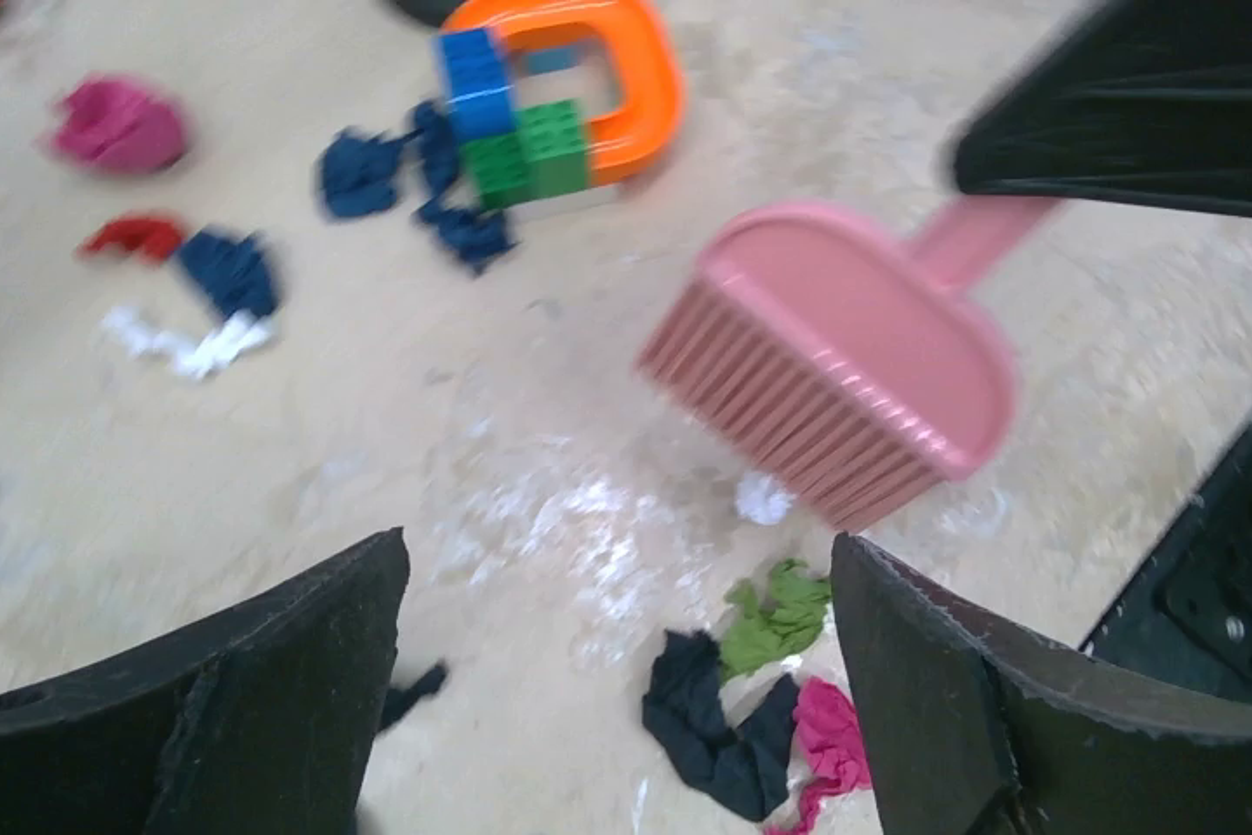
Is the green block at 552,129 or the pink dustpan at 823,347 the nearer one?
Going with the pink dustpan.

